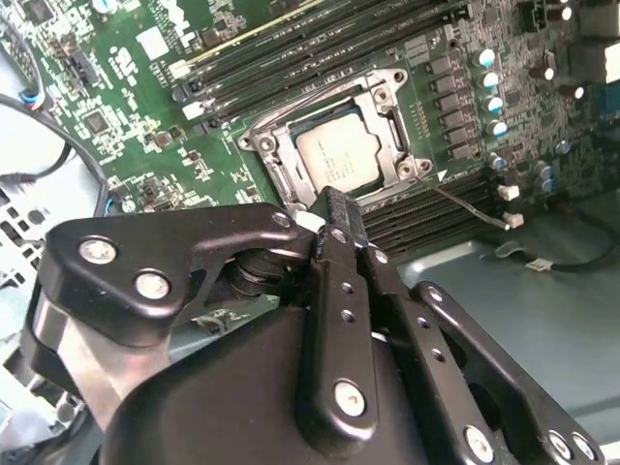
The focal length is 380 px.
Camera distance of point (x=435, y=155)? Looks like 23.7 centimeters.
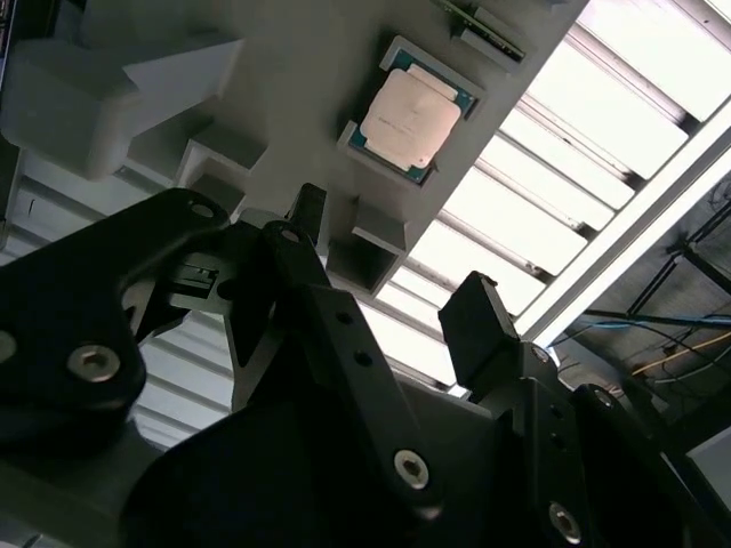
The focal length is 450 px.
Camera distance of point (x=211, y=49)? Looks like 19.9 centimeters.
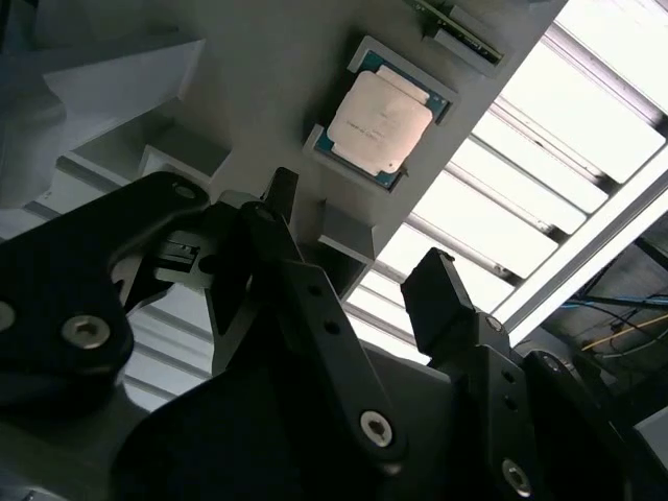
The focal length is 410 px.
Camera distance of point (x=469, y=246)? Looks like 26.5 centimeters.
